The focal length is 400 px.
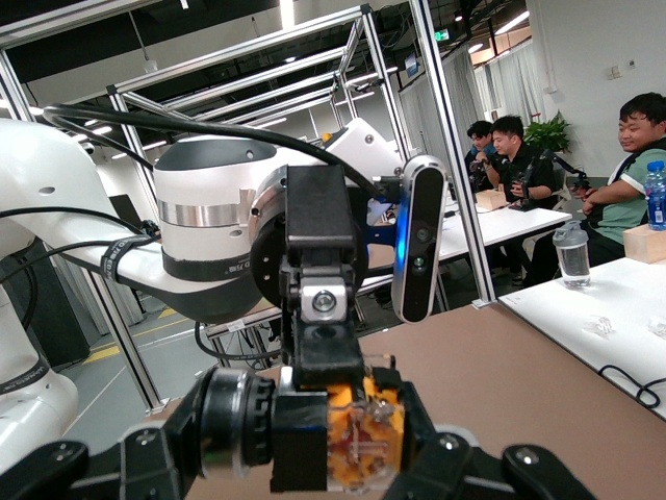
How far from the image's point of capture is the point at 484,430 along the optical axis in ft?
2.638

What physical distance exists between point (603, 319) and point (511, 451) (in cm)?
114.6

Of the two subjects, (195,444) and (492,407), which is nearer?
(195,444)

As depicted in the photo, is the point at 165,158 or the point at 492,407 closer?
the point at 165,158

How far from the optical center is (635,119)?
1794mm

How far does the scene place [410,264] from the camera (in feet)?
0.790

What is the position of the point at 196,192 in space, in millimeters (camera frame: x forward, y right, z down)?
(286, -99, -42)

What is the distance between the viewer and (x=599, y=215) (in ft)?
6.809

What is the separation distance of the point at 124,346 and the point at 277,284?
47.50 inches

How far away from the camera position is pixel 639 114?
1.780 meters

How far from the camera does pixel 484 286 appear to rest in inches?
52.17

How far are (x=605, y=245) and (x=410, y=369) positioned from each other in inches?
58.50

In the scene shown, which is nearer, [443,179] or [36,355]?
[443,179]

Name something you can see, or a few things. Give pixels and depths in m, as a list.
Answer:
- switch [359, 433]: 0.125 m

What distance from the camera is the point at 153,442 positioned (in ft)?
0.364

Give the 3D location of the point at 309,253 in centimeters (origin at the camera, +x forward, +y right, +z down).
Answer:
(16.7, -1.1, 0.1)

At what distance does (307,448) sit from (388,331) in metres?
1.262

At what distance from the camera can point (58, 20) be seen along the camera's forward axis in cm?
101.2
